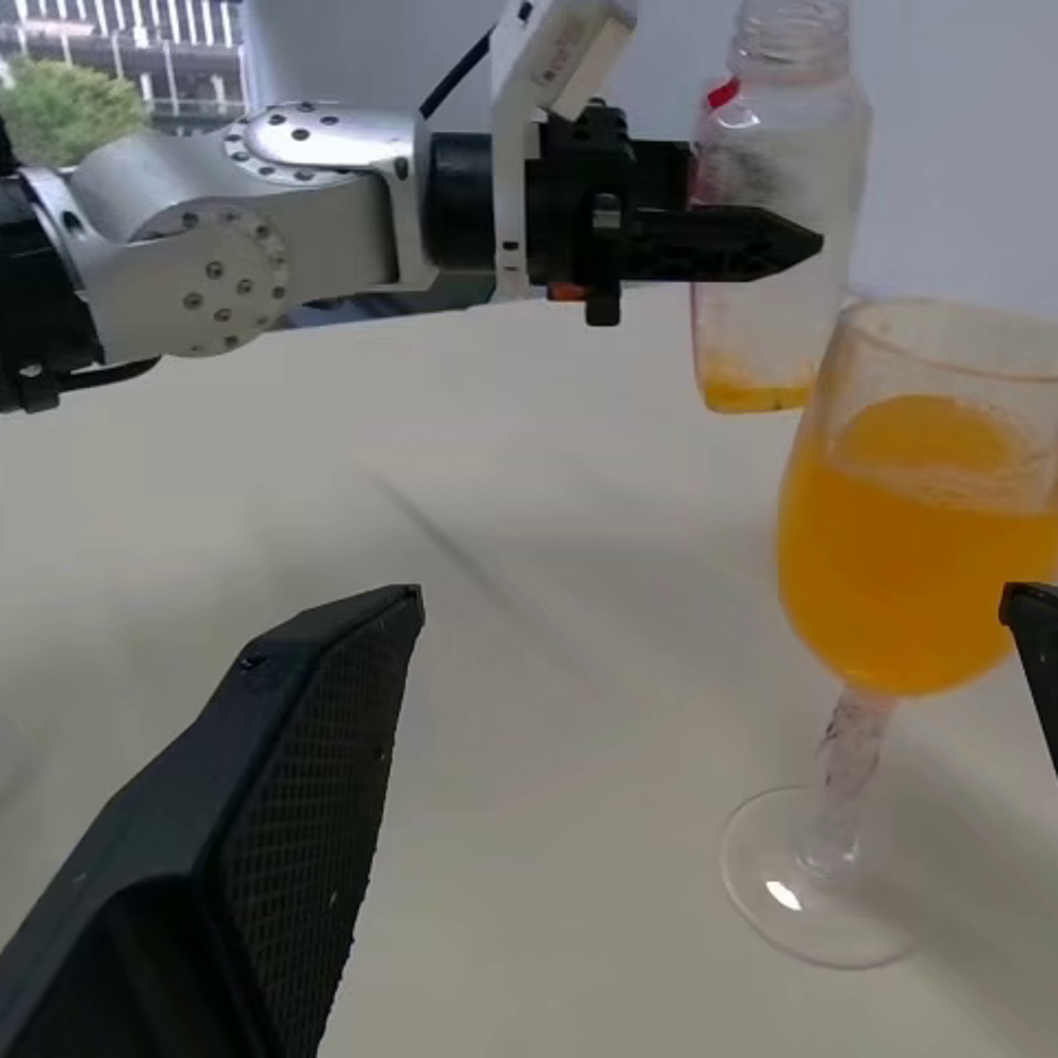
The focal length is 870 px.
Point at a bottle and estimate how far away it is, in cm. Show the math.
Pixel: (776, 199)
Edge pixels: (692, 202), (857, 210)
Size in pixels = sqrt((857 - 692)**2 + (210 - 202)**2) = 165 px
Real size ~ 6.1 cm
Depth = focal length * real size / size in pixels = 870 * 6.1 / 165 = 32.2 cm
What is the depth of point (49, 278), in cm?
26.2
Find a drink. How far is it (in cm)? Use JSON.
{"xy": [924, 549], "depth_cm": 19.4}
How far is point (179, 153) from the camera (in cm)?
28.0
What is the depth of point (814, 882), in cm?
27.0
